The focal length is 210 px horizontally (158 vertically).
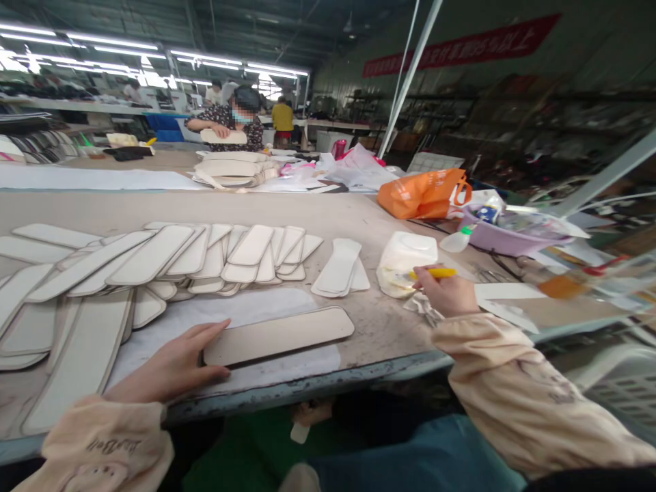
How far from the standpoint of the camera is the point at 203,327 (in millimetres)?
299

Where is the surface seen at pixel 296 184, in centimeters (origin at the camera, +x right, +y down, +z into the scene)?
(-16.6, -42.4, 110.1)

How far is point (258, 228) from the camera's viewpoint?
0.62 m

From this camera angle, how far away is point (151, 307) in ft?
1.10

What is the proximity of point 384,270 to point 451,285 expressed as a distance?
7.29 inches

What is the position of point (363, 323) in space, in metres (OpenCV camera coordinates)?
(0.069, 0.203, 0.421)

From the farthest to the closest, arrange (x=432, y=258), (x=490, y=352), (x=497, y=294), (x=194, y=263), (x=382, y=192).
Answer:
(x=382, y=192), (x=497, y=294), (x=432, y=258), (x=194, y=263), (x=490, y=352)

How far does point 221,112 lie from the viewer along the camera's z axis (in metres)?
1.37

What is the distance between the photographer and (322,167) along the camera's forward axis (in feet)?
4.87

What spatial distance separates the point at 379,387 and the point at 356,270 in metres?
0.63

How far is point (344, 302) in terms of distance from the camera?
1.517 ft

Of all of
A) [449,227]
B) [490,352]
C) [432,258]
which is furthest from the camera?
[449,227]

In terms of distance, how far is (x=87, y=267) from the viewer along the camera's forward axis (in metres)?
0.34

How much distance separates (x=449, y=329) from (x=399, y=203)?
690 millimetres

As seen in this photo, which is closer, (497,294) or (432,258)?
(432,258)

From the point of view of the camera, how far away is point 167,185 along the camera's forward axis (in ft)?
2.79

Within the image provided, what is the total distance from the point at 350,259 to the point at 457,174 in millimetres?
653

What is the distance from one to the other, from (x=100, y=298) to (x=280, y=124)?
556.1cm

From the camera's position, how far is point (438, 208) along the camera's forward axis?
882 mm

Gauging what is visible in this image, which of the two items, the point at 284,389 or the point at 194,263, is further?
the point at 194,263

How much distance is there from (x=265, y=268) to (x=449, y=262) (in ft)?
1.79

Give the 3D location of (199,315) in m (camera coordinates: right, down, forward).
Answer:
(-0.243, 0.173, 0.369)
